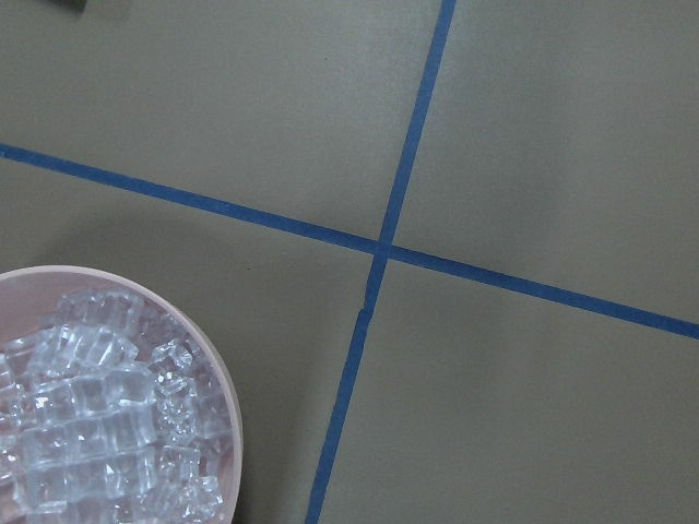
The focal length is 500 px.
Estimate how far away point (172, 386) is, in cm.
30.3
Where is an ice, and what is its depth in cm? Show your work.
Location: (45, 447)
Opposite edges: (41, 428), (46, 463)
Size in pixels = √((46 − 41)² + (463 − 428)²) = 35 px
True size ≈ 2.1 cm
Depth = focal length × true size ÷ size in pixels = 500 × 2.1 ÷ 35 = 30.0 cm
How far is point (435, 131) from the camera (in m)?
0.368
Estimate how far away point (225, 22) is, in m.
0.377
